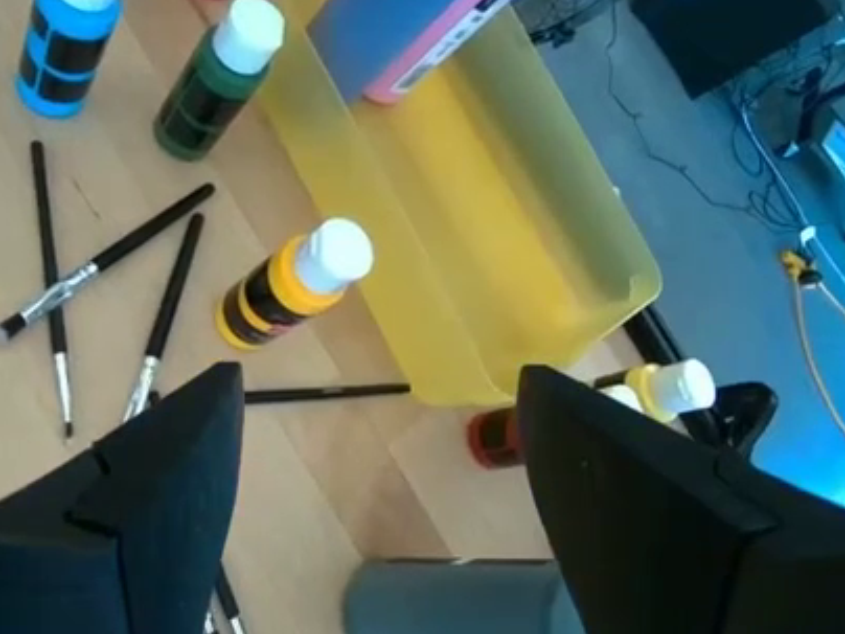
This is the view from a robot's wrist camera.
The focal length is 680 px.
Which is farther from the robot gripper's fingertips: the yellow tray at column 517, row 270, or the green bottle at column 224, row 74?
the yellow tray

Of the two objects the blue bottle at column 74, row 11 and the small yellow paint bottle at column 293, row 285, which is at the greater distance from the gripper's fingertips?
the blue bottle

